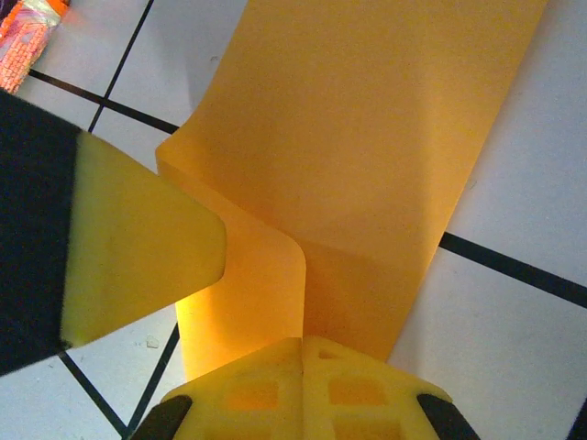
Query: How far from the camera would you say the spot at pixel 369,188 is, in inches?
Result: About 3.9 in.
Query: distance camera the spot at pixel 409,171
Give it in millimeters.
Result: About 94 mm.
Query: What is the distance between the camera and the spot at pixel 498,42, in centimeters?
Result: About 9.0 cm.
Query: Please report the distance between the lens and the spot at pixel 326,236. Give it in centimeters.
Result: About 10.0 cm.
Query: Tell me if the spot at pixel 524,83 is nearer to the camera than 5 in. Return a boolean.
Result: True
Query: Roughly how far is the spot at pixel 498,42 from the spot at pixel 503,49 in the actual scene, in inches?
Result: About 0.1 in.
